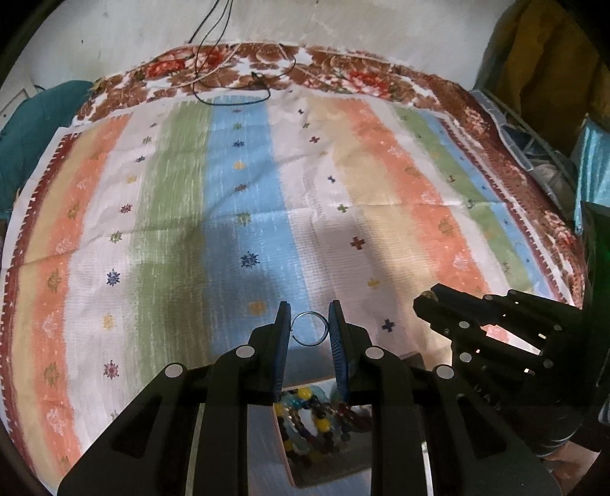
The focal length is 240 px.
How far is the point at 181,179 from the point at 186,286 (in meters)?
0.180

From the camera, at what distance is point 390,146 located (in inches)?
18.33

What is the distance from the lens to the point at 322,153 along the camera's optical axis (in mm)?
388

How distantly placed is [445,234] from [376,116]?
37.6 centimetres

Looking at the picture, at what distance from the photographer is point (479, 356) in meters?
0.089

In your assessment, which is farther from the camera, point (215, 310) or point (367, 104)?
point (367, 104)

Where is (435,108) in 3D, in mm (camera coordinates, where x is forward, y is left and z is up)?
(675, -483, 544)

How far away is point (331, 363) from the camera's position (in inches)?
9.10

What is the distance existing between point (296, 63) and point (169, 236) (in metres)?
0.670

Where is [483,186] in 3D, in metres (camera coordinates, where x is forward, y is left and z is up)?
(0.498, -0.483, 0.180)

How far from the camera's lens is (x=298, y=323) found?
0.247 m

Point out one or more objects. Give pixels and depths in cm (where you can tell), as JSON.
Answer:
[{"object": "striped cloth", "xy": [244, 191], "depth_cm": 32.1}, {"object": "thin silver ring", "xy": [310, 330]}]

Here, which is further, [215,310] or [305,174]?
[305,174]

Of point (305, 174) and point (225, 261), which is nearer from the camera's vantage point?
point (225, 261)

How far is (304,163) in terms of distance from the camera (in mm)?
366

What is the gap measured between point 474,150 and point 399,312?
29.08 inches

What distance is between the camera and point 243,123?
408 millimetres

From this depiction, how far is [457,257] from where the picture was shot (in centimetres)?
34.2
